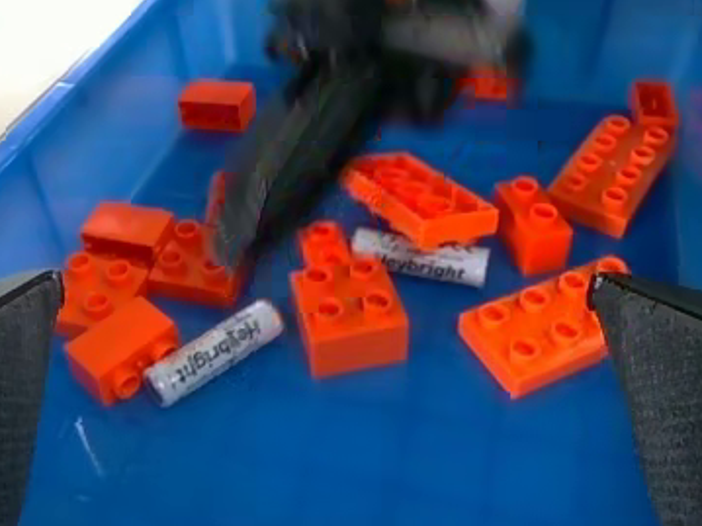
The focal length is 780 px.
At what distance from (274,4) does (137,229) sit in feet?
0.307

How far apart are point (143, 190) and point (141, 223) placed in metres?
0.043

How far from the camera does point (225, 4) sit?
36.2 cm

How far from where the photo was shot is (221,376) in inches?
9.45

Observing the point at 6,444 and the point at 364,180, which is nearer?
the point at 6,444

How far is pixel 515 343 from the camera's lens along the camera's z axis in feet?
0.771

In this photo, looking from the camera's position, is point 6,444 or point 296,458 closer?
point 6,444

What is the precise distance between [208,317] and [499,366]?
3.70 inches

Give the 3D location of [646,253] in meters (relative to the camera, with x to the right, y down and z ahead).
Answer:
(0.100, -0.003, 0.278)

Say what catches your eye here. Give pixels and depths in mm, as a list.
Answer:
- battery (214, 352): 229 mm

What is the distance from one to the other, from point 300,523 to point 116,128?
16.3 centimetres

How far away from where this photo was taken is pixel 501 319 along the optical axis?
24.1 centimetres

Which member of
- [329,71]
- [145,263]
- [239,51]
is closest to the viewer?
[329,71]

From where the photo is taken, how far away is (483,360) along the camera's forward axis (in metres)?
0.241

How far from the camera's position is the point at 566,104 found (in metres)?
0.343

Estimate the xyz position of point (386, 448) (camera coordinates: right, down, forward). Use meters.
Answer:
(0.009, 0.053, 0.222)

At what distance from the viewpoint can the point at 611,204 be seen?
281 millimetres

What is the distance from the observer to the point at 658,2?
1.051ft
